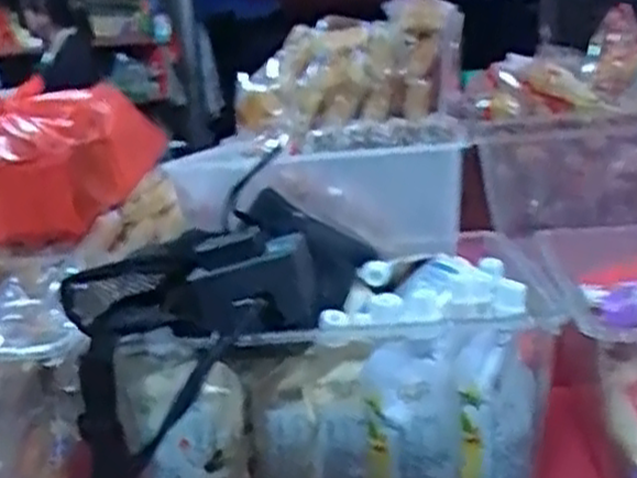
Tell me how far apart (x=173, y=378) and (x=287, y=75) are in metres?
0.703

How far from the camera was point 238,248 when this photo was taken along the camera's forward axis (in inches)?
22.44

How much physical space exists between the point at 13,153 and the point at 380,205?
0.374 m

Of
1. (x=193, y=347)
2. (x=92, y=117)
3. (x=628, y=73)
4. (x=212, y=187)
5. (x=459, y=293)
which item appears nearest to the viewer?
(x=193, y=347)

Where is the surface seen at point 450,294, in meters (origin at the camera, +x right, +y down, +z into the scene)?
(0.090, 0.038, 0.569)

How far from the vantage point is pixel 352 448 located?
20.27 inches

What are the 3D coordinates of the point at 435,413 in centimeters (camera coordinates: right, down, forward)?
(7.3, 10.9, 52.0)

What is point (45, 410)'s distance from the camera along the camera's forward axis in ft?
1.815

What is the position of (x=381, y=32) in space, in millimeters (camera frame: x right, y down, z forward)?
(82, -269, 1084)

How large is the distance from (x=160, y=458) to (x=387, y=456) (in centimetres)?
14.8

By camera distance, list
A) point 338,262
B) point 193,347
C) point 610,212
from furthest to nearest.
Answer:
point 610,212 → point 338,262 → point 193,347

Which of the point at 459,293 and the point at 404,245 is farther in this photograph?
the point at 404,245

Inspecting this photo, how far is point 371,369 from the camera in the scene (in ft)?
1.673

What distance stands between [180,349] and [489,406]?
0.194m

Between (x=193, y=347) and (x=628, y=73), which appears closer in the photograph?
(x=193, y=347)

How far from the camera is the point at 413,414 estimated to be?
0.510m

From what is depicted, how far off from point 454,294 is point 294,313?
0.360 ft

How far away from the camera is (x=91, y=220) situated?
32.91 inches

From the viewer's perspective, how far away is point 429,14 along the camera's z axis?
1092mm

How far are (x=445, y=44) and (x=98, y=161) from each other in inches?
20.15

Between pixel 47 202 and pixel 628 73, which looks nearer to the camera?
pixel 47 202

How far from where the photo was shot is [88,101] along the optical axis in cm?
91.7

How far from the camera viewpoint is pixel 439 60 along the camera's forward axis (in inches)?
45.07
